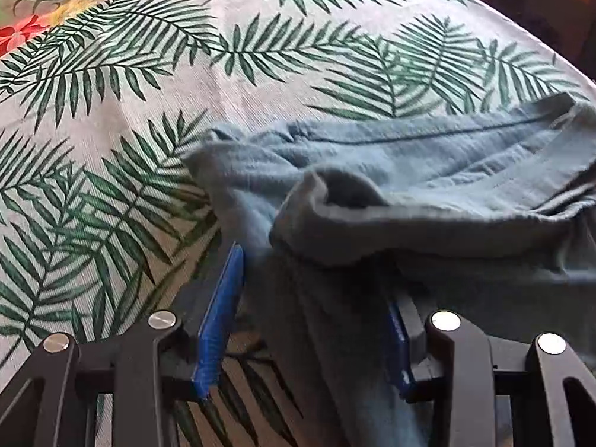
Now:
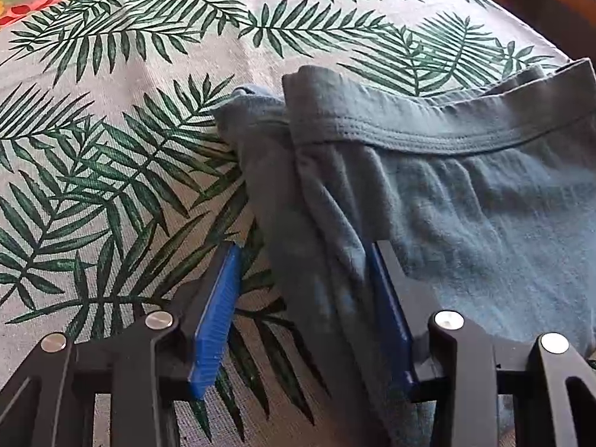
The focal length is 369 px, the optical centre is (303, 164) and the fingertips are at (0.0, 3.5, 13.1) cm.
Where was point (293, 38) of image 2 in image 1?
[265, 62]
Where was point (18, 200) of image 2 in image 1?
[13, 253]
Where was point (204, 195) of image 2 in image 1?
[184, 242]
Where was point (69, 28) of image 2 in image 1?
[45, 66]
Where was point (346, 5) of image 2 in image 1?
[320, 18]
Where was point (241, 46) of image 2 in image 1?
[213, 76]
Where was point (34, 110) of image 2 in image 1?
[18, 159]
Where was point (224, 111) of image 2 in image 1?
[192, 158]
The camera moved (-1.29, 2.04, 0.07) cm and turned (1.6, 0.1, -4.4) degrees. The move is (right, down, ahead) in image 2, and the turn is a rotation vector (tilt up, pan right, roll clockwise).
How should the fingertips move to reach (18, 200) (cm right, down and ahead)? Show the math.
Match in image 1: (13, 253)
Lens distortion: too large to triangulate
Depth ~ 13.8 cm
Right of the camera ~ -13.8 cm
Down from the camera ~ 1.7 cm
Offset = (right, down, depth) - fingertips = (-13.8, 1.7, 13.8) - (0.0, 3.5, 13.1) = (-13.8, -1.8, 0.7) cm
Would the fingertips close on that exact spot? no
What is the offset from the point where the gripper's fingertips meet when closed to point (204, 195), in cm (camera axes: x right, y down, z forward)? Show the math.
Match in image 1: (184, 242)
Lens distortion: small
Without the rotation = (184, 242) rotated by (-1.6, -0.1, 4.4) degrees = (177, 243)
Parallax in y = 243 - 195 = 48 px
Pixels from centre = 243 - 164 = 79 px
Depth = (focal length * move down - pixels from centre * move ahead) / parallax = (369 * 2.04 - 79 * 0.07) / 48 = (752.76 - 5.53) / 48 = 747.23 / 48 = 15.6 cm
Right of the camera = (x - centre x) * depth / focal length = (204 - 303) * 15.6 / 369 = -4.2 cm
Down from the camera = (y - centre y) * depth / focal length = (195 - 164) * 15.6 / 369 = 1.3 cm
Offset = (right, down, depth) - fingertips = (-4.2, 1.3, 15.6) - (0.0, 3.5, 13.1) = (-4.2, -2.2, 2.5) cm
Would the fingertips close on that exact spot? no
